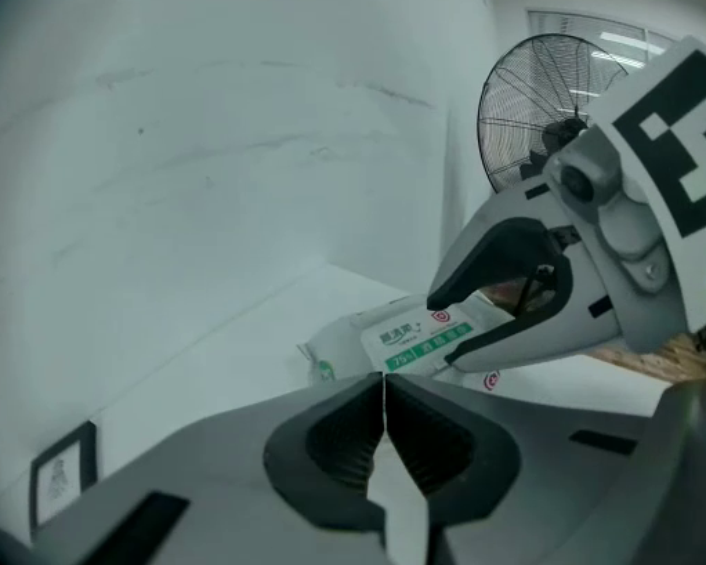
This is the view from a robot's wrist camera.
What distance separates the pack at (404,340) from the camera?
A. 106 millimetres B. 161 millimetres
B
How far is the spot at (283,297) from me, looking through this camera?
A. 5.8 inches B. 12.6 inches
B
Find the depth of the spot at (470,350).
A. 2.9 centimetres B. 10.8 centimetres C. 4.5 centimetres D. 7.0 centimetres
B
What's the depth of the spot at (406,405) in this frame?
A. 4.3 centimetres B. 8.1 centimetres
B
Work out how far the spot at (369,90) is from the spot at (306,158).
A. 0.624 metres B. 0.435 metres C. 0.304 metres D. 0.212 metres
D
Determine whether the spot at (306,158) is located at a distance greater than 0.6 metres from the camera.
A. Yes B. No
B
